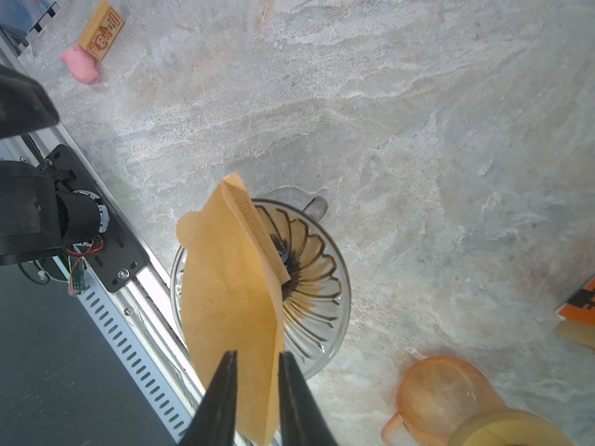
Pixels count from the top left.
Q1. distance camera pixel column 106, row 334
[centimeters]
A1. about 31.3 centimeters

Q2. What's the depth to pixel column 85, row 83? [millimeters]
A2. about 298 millimeters

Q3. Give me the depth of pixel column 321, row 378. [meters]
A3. about 0.327 meters

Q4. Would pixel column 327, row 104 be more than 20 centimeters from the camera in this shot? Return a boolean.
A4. true

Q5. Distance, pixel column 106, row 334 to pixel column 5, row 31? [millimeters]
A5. about 454 millimeters

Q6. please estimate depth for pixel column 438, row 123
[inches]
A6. about 12.7 inches

